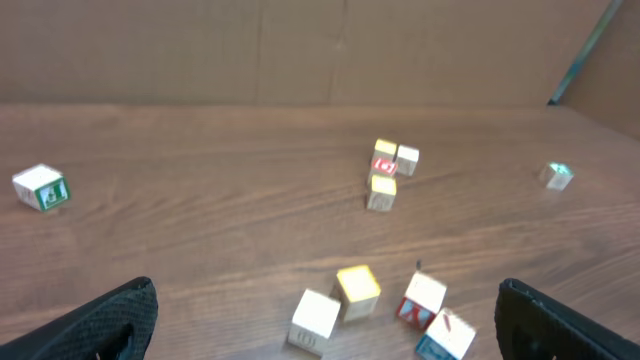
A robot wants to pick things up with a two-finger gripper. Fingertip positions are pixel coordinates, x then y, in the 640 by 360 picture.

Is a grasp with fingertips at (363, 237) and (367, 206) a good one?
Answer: No

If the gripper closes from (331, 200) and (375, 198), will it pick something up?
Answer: No

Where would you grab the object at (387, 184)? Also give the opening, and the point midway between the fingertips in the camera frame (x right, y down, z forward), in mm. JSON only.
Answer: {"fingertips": [[358, 195], [398, 203]], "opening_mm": 51, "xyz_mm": [73, 24, 415]}

